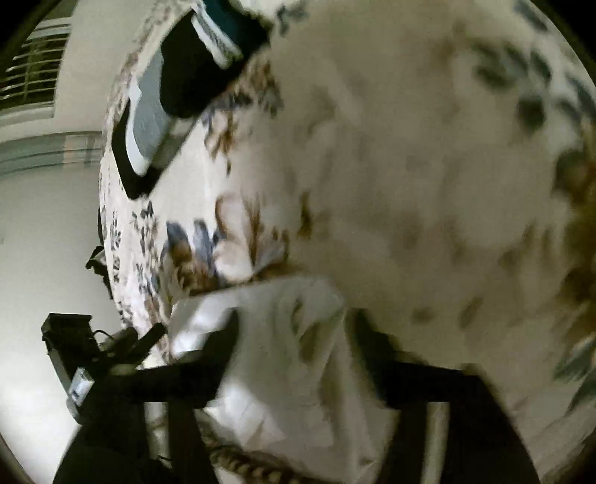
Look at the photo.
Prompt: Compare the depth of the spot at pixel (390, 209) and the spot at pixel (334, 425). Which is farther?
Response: spot at pixel (334, 425)

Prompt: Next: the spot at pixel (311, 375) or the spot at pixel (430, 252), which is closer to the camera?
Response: spot at pixel (430, 252)

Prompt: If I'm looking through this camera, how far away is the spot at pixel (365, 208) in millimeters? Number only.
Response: 93

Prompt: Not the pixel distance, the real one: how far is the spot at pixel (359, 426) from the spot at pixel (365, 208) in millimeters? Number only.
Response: 126

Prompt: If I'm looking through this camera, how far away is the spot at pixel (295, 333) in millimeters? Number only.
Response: 125

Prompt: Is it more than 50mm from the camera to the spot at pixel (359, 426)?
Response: Yes

